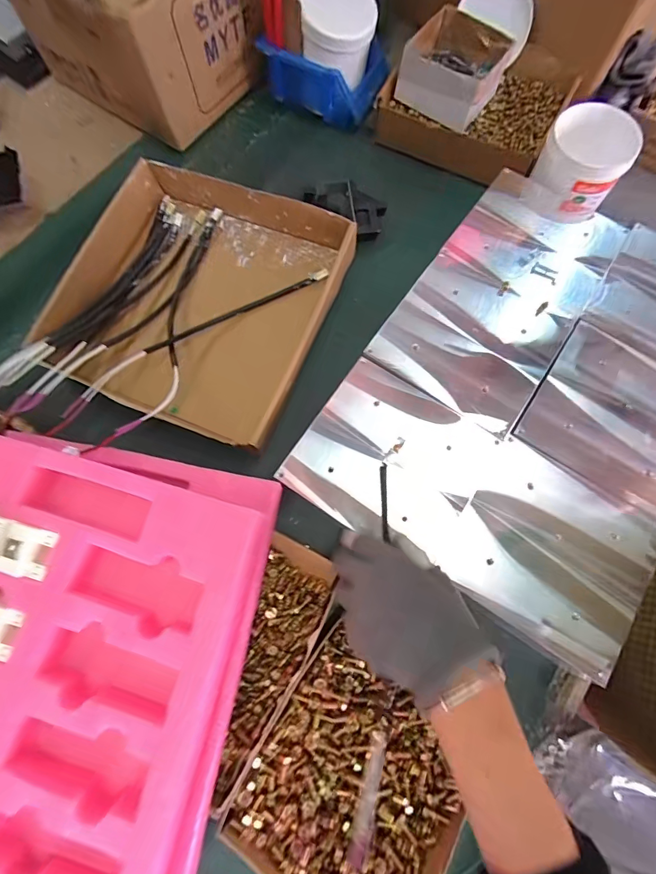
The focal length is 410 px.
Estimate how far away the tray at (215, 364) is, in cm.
45.1
